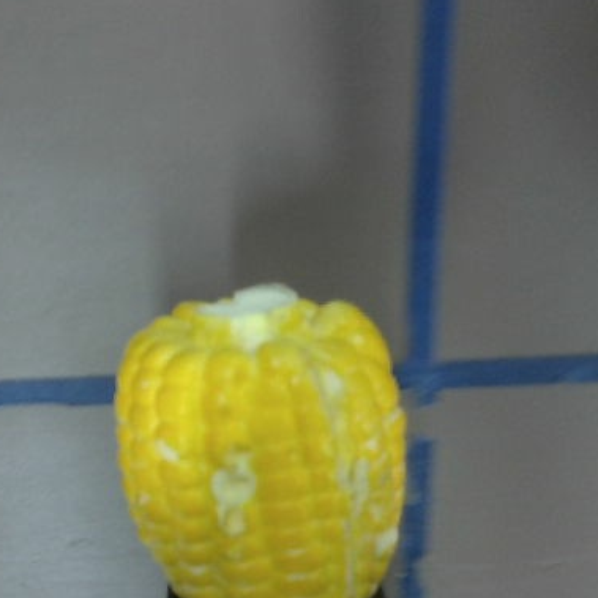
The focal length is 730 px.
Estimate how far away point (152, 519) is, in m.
0.137
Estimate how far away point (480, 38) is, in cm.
25.3
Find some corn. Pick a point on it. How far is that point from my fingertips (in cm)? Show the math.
Where the fingertips would meet: at (265, 588), depth: about 16.0 cm
Corn: at (262, 418), depth: about 13.0 cm
Forward = object depth - fingertip depth = 13.0 - 16.0 = -3.0 cm
Right of the fingertips: about -0.3 cm
Down from the fingertips: about -4.1 cm
Distance = sqrt(forward^2 + right^2 + down^2) = sqrt((-3.0)^2 + (-0.3)^2 + (-4.1)^2) = 5.1 cm
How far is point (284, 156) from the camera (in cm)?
25.9
